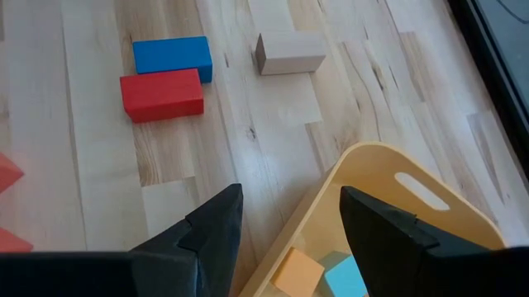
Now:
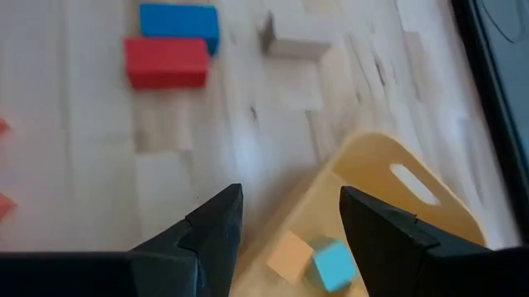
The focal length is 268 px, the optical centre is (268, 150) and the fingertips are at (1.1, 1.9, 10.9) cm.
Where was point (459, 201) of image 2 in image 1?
[470, 205]
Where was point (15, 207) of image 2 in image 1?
[32, 247]
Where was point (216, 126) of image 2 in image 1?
[216, 150]
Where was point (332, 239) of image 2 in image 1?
[344, 255]
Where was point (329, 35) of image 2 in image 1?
[321, 48]
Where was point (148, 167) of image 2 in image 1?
[154, 198]
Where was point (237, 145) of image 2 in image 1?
[239, 166]
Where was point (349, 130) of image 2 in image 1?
[351, 139]
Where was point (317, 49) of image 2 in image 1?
[311, 62]
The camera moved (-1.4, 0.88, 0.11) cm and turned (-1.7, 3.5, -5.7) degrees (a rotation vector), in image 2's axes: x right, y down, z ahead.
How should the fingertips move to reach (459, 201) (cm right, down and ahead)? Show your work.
In image 1: (470, 205)
Lens distortion: small
Corrected for the turn = (470, 205) rotated by (1.7, -3.5, 5.7) degrees = (439, 213)
Shift in x = 439 - 459 = -20 px
Pixels from centre = 439 - 268 = 171 px
Depth = (focal length * move right - pixels from centre * move ahead) / shift = (268 * (-1.4) - 171 * 0.11) / (-20) = (-375.2 - 18.81) / (-20) = -394.01 / (-20) = 19.7 cm
Right of the camera: about 14.2 cm
Down from the camera: about 3.9 cm
Offset = (right, down, depth) - fingertips = (14.2, 3.9, 19.7) - (1.1, 1.9, 10.9) = (13.1, 2.0, 8.8) cm
Between the fingers? no
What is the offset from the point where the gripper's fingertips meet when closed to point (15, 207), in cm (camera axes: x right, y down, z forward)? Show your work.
In image 1: (32, 247)
Lens distortion: small
Corrected for the turn = (32, 247) rotated by (1.7, -3.5, 5.7) degrees = (-5, 218)
Shift in x = -5 - 15 = -20 px
Pixels from centre = -5 - 268 = -273 px
Depth = (focal length * move right - pixels from centre * move ahead) / shift = (268 * (-1.4) - (-273) * 0.11) / (-20) = (-375.2 - (-30.03)) / (-20) = -345.17 / (-20) = 17.3 cm
Right of the camera: about -16.6 cm
Down from the camera: about 3.7 cm
Offset = (right, down, depth) - fingertips = (-16.6, 3.7, 17.3) - (1.1, 1.9, 10.9) = (-17.7, 1.8, 6.4) cm
Between the fingers? no
